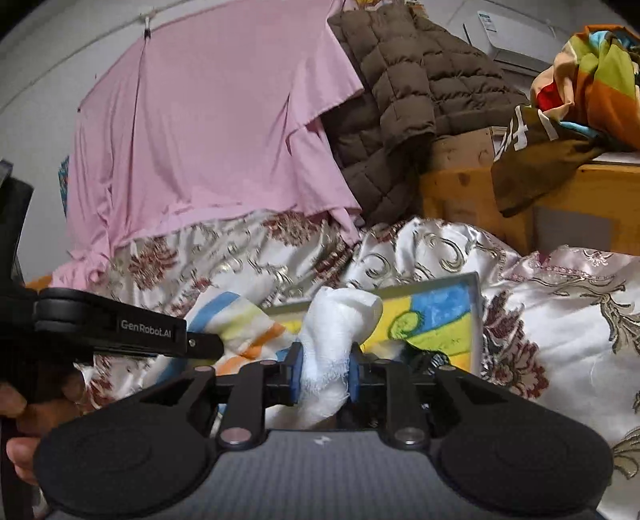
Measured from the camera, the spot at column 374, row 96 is 23 inches away.
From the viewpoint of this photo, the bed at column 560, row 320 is 6 inches away.
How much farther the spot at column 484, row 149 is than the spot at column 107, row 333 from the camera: 12 inches.
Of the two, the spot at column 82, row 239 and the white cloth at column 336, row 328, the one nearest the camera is the white cloth at column 336, row 328.
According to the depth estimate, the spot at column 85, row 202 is 35 inches from the camera.
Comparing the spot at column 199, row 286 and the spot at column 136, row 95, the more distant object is the spot at column 136, row 95.
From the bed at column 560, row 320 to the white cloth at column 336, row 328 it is 7 inches.
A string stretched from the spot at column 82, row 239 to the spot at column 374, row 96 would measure 46 inches.
